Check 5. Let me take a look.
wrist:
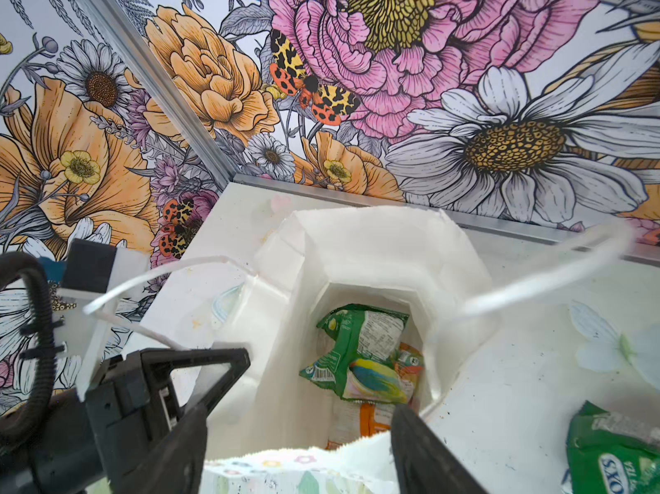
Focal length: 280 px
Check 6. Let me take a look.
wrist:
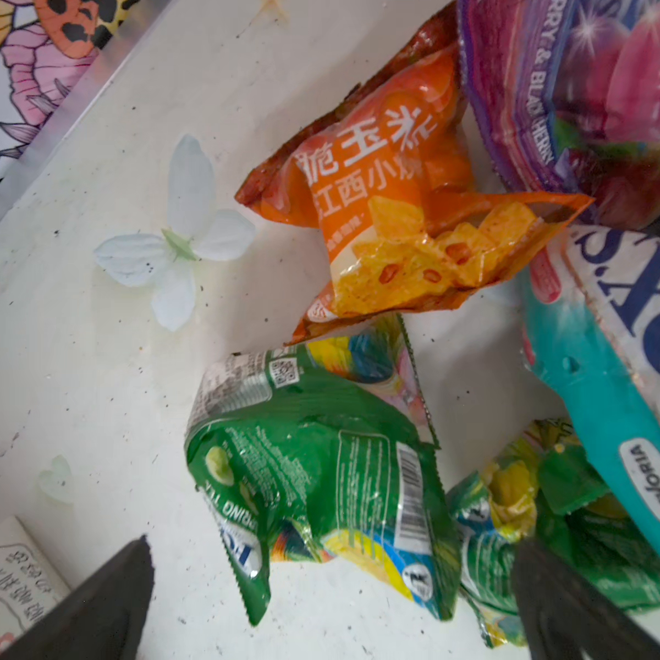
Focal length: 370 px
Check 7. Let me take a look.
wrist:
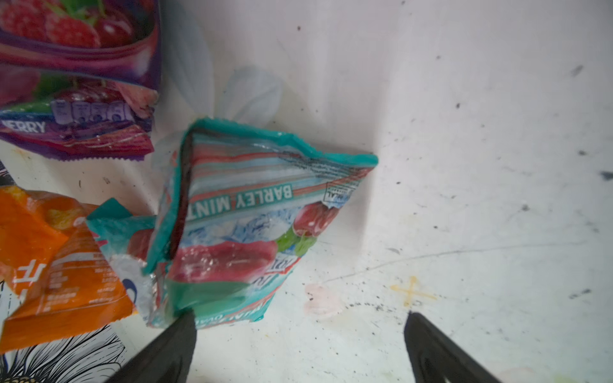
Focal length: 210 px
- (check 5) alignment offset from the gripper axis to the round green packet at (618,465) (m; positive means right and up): [+0.290, -0.176]
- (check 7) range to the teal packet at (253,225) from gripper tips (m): 0.047
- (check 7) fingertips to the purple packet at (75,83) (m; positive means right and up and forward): [-0.109, +0.089, +0.059]
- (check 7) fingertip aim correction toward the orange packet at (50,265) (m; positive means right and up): [-0.134, +0.008]
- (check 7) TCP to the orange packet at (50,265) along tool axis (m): 0.029
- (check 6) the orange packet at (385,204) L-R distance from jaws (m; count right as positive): +0.021
